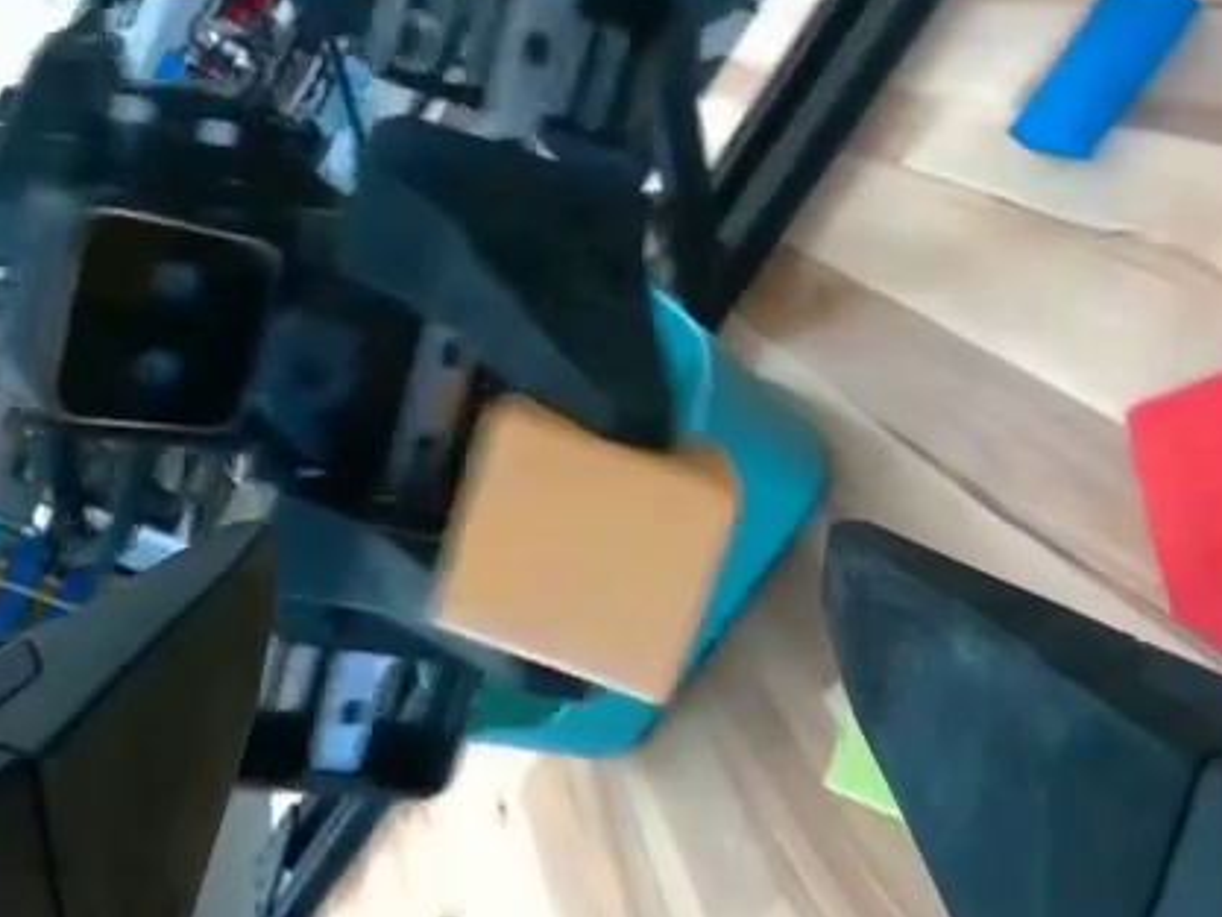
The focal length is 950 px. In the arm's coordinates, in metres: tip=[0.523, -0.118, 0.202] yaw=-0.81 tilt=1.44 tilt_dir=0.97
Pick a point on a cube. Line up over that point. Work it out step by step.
Cube: pixel (587, 558)
Going straight down, the gripper lands at: (591, 584)
Error right in the picture ≈ 0.001 m
Error up in the picture ≈ 0.004 m
Picture right, in the arm's axes = (cos(yaw), sin(yaw)) = (cos(-0.81), sin(-0.81)) = (0.689, -0.724)
Picture up, in the arm's axes = (-sin(yaw), cos(yaw)) = (0.724, 0.689)
Move = error right × picture right + error up × picture up = 0.001 × (0.689, -0.724) + 0.004 × (0.724, 0.689) = (0.004, 0.002) m
Target = tip + move = (0.523, -0.118) + (0.004, 0.002) = (0.527, -0.116) m
Distance to move = √(0.004² + 0.002²) = 0.004 m
Lined up to begin with (within 0.02 m)? 0.004 < 0.02, so yes
